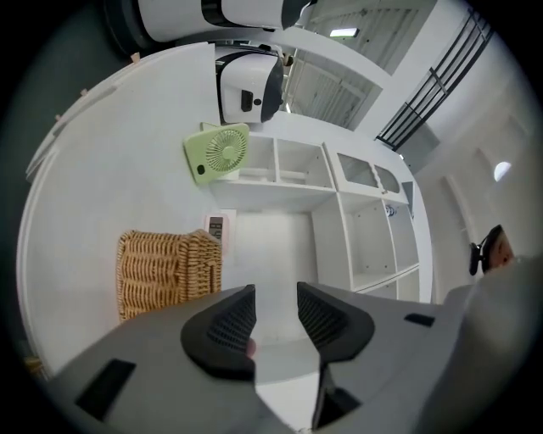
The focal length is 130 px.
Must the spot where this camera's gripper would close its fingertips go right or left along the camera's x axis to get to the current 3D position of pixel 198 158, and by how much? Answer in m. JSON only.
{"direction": "left", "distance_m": 0.171}

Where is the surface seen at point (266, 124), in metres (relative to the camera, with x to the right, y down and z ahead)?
(-0.054, -0.914, 1.091)

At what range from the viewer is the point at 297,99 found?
12.552ft

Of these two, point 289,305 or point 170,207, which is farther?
point 289,305

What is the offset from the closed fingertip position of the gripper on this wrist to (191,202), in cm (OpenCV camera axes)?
(-20.0, -8.9, 16.4)

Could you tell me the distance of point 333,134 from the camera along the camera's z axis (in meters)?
1.28

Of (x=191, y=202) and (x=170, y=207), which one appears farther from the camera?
(x=191, y=202)

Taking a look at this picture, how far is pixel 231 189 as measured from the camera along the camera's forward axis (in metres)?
0.45

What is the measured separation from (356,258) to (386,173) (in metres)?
0.57

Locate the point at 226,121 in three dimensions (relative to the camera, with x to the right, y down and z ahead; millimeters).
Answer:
(-355, -751, 834)

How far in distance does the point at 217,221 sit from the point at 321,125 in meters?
1.68

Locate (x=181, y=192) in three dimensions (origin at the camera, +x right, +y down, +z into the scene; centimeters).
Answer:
(-18.3, -5.0, 22.6)

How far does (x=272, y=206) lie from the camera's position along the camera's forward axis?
1.970ft

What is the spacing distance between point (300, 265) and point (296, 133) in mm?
1178

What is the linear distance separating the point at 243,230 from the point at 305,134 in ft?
3.72

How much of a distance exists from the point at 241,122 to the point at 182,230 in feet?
3.30

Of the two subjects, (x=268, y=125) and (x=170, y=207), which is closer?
(x=170, y=207)

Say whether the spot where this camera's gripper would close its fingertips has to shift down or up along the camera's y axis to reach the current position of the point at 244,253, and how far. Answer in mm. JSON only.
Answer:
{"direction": "down", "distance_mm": 125}

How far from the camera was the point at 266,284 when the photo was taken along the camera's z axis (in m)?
0.57

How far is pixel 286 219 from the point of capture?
0.72 m

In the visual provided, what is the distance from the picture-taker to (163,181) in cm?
16.2

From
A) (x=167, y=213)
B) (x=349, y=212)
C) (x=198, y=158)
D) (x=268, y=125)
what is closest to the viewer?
(x=167, y=213)

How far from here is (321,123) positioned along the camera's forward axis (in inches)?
52.61

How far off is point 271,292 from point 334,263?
1.069 ft

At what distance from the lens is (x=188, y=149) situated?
0.705 feet

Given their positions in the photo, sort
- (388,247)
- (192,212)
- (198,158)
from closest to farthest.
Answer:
(198,158) → (192,212) → (388,247)

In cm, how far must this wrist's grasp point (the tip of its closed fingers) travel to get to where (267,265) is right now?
53.5
